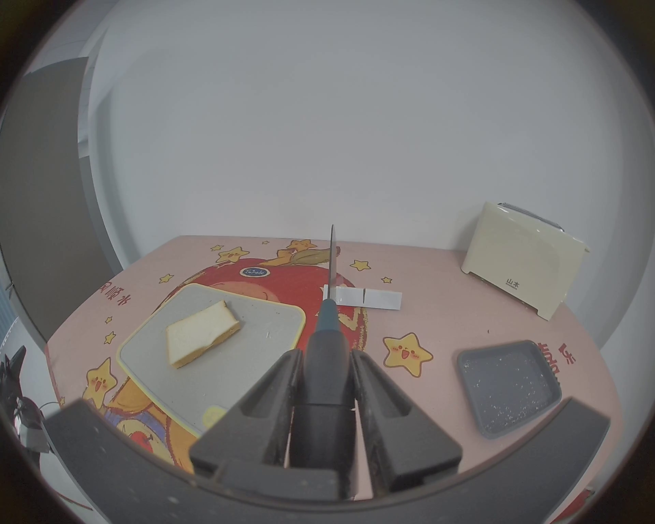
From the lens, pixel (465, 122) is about 25 cm away.
